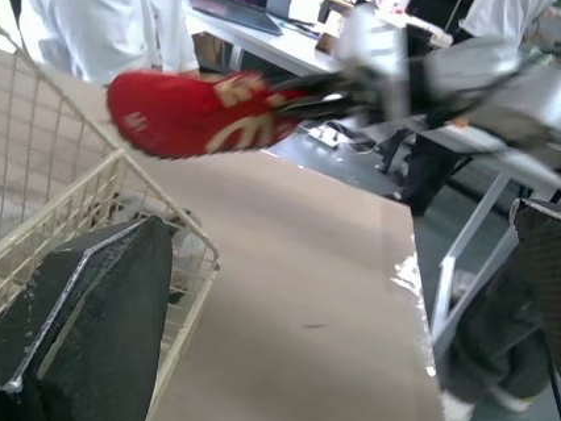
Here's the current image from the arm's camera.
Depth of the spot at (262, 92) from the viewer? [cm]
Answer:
40.2 centimetres.
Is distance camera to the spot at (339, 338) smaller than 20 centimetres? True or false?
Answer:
False.
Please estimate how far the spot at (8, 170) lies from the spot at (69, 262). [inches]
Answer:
16.9 inches.
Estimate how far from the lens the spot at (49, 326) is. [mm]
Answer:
62 millimetres.
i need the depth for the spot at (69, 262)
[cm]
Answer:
7.1 centimetres.
